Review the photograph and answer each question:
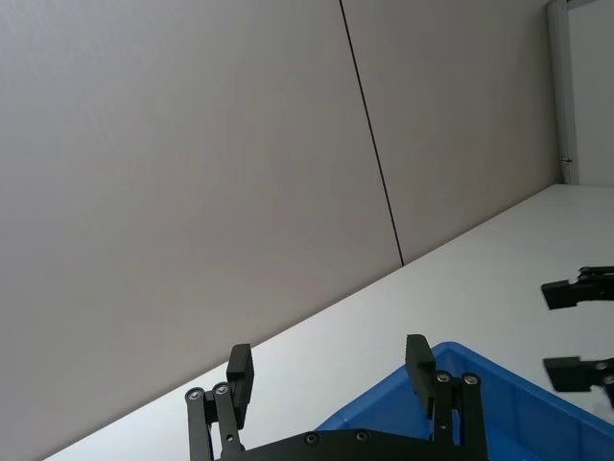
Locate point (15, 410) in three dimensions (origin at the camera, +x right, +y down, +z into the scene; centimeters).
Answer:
(-33.0, 20.9, 42.3)

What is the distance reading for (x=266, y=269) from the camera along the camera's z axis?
0.546 m

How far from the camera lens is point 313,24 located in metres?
0.525

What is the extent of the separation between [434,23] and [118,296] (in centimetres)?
61.7

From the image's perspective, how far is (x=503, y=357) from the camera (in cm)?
40.0

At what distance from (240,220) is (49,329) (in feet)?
0.838

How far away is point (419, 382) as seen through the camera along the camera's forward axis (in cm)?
16.1

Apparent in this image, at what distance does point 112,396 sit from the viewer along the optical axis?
1.545 feet

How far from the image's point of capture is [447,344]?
33.7 cm

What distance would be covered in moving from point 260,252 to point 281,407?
0.206m

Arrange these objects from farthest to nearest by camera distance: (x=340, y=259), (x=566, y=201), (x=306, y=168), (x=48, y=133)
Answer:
1. (x=566, y=201)
2. (x=340, y=259)
3. (x=306, y=168)
4. (x=48, y=133)

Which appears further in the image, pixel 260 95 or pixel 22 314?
pixel 260 95

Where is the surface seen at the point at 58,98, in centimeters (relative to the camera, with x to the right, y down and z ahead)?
(-27.5, -13.8, 41.1)

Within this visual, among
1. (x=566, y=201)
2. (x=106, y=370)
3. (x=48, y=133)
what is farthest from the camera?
(x=566, y=201)

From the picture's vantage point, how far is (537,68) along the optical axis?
0.719m

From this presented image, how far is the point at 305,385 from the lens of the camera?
444mm

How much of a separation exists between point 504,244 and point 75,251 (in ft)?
2.052

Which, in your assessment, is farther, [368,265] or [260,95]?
[368,265]

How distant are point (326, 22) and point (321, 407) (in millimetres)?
500

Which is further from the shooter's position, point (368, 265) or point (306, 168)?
point (368, 265)

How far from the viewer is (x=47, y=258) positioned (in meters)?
0.425

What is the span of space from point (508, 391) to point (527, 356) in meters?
0.128

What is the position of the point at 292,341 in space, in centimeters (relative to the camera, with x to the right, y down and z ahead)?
(-2.3, 16.5, 53.4)
